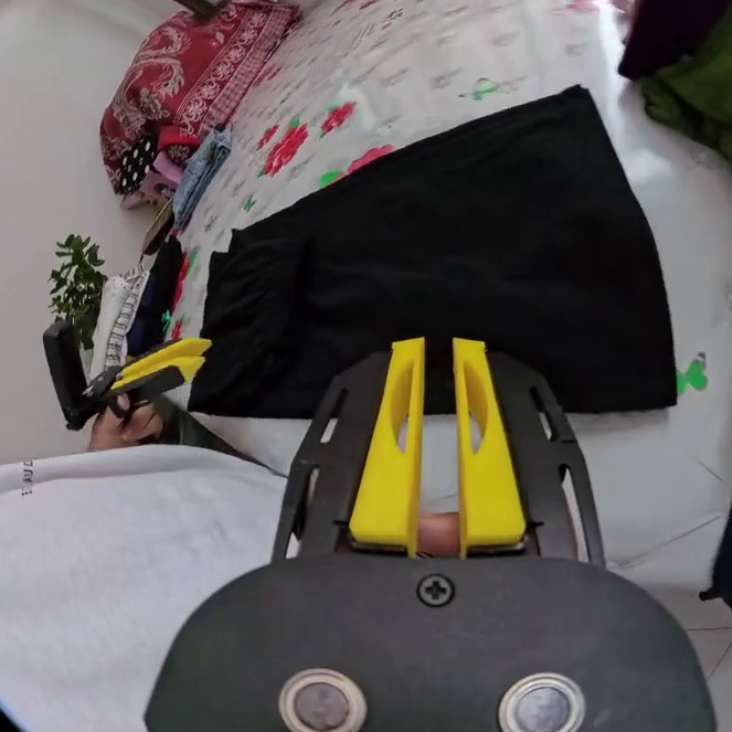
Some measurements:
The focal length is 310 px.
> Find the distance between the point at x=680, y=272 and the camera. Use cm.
About 16.7 centimeters from the camera.
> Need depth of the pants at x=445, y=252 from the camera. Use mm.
Approximately 316 millimeters.
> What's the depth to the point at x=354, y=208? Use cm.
It's 43.0 centimeters away.
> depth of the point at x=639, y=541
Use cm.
16.8 centimeters or so.
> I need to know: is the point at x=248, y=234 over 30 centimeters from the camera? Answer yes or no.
yes
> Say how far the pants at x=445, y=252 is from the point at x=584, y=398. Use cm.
Just about 20.7 centimeters.
